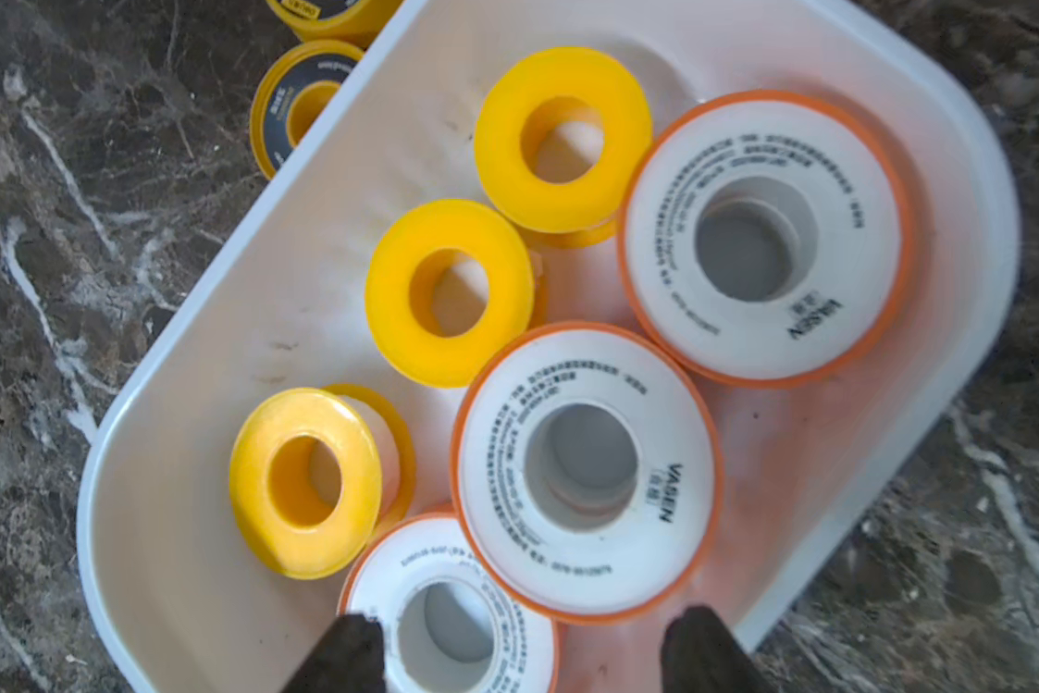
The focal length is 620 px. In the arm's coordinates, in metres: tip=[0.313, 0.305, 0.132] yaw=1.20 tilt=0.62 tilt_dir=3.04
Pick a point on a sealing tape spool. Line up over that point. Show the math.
Sealing tape spool: at (584, 436)
Where the gripper would land: (575, 534)
Error right in the picture ≈ 0.001 m
Error up in the picture ≈ 0.022 m
Picture right, in the arm's axes = (cos(yaw), sin(yaw)) = (cos(1.20), sin(1.20)) = (0.362, 0.932)
Picture up, in the arm's axes = (-sin(yaw), cos(yaw)) = (-0.932, 0.362)
Move = error right × picture right + error up × picture up = 0.001 × (0.362, 0.932) + 0.022 × (-0.932, 0.362) = (-0.020, 0.009) m
Target = tip + move = (0.313, 0.305) + (-0.020, 0.009) = (0.293, 0.314) m
Length of the move = √((-0.020)² + 0.009²) = 0.022 m
Lined up to begin with (within 0.02 m)? 0.022 ≥ 0.02, so no
